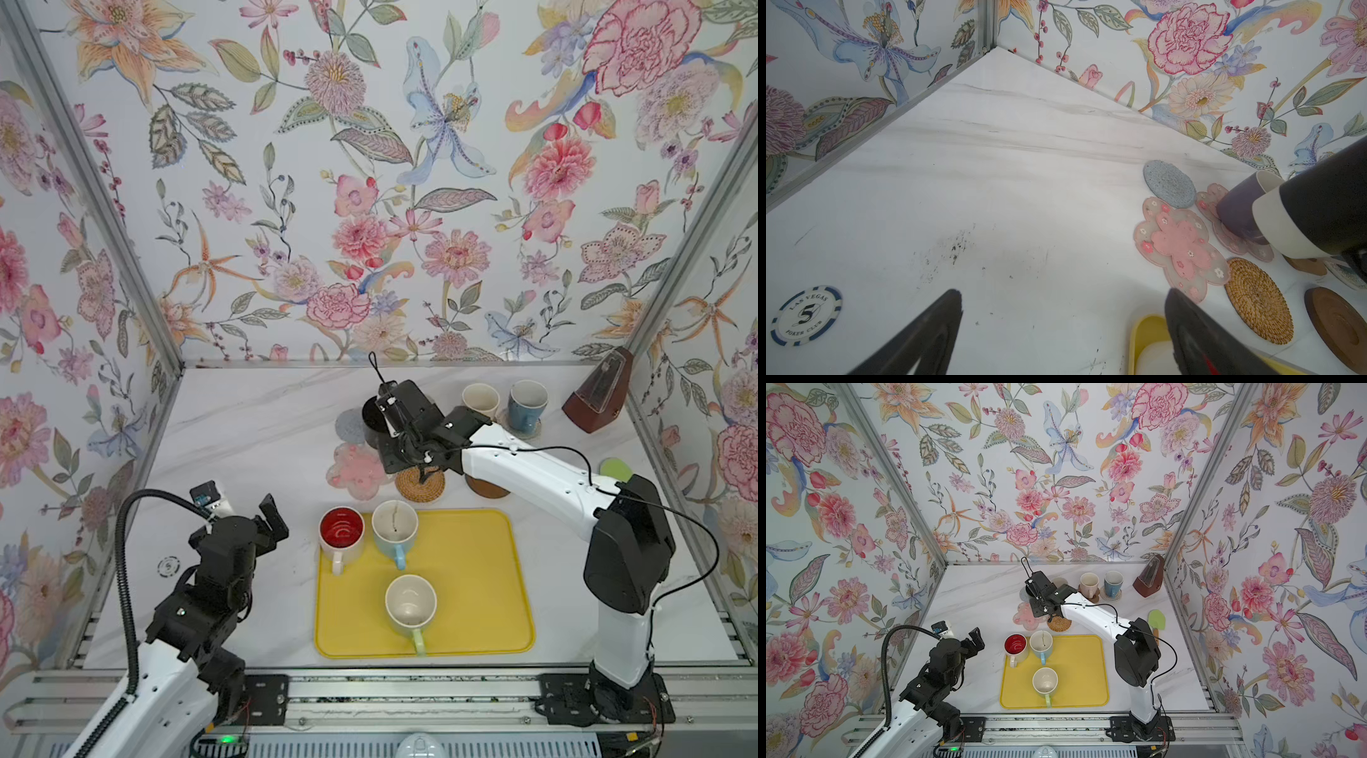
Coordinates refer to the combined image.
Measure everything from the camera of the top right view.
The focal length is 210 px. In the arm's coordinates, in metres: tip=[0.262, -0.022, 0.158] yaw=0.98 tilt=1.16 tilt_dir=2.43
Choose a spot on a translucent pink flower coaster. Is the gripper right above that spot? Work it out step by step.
Translucent pink flower coaster: pixel (1182, 247)
Where the gripper would land: (1019, 336)
Gap right in the image ~ 0.238 m
Gap up in the image ~ 0.109 m
Image right, in the arm's axes = (cos(yaw), sin(yaw)) = (cos(0.98), sin(0.98)) = (0.557, 0.830)
Image up, in the arm's axes = (-sin(yaw), cos(yaw)) = (-0.830, 0.557)
Move = gap right * image right + gap up * image up = 0.238 * (0.557, 0.830) + 0.109 * (-0.830, 0.557) = (0.042, 0.258) m
New position = tip + move = (0.262, -0.022) + (0.042, 0.258) = (0.304, 0.236) m
Distance to move = sqrt(0.042**2 + 0.258**2) = 0.261 m
Lined up (within 0.02 m)? 0.261 >= 0.02, so no
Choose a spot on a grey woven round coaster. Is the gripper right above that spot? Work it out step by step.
Grey woven round coaster: pixel (1169, 184)
Where the gripper would land: (1019, 336)
Gap right in the image ~ 0.257 m
Gap up in the image ~ 0.229 m
Image right, in the arm's axes = (cos(yaw), sin(yaw)) = (cos(0.98), sin(0.98)) = (0.557, 0.830)
Image up, in the arm's axes = (-sin(yaw), cos(yaw)) = (-0.830, 0.557)
Move = gap right * image right + gap up * image up = 0.257 * (0.557, 0.830) + 0.229 * (-0.830, 0.557) = (-0.047, 0.341) m
New position = tip + move = (0.262, -0.022) + (-0.047, 0.341) = (0.215, 0.319) m
Distance to move = sqrt((-0.047)**2 + 0.341**2) = 0.344 m
Lined up (within 0.02 m)? 0.344 >= 0.02, so no
